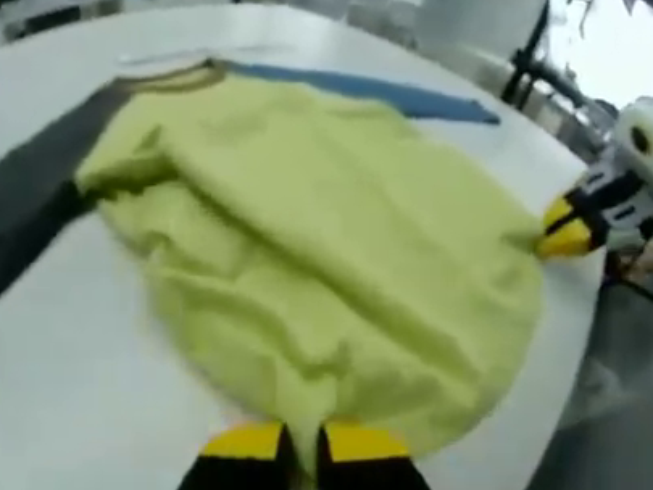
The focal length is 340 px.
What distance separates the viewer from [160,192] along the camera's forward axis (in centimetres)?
17.9

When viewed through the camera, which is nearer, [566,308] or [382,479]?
[382,479]

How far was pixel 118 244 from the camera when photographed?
15.8 centimetres

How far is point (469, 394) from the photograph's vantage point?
0.14m

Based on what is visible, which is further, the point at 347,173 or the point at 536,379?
the point at 347,173

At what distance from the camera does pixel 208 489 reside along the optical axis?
6.2cm

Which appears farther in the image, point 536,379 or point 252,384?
point 536,379

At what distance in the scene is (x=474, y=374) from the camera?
146mm

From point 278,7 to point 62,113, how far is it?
103.2cm

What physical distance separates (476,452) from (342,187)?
0.565 ft

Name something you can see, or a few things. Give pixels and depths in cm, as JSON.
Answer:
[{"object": "white table", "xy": [44, 418], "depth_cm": 8.8}, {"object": "yellow garment", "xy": [318, 249], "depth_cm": 16.5}, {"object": "blue strip", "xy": [390, 92], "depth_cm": 43.9}]

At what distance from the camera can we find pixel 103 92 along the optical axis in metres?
0.27

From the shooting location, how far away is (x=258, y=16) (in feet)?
2.45

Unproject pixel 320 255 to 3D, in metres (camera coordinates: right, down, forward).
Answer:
(-0.003, 0.005, 0.163)

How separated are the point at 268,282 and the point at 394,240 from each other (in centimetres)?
8.2

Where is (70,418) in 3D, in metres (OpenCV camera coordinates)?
(-0.100, 0.066, 0.093)

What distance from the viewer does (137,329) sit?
130 mm

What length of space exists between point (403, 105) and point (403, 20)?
3520mm
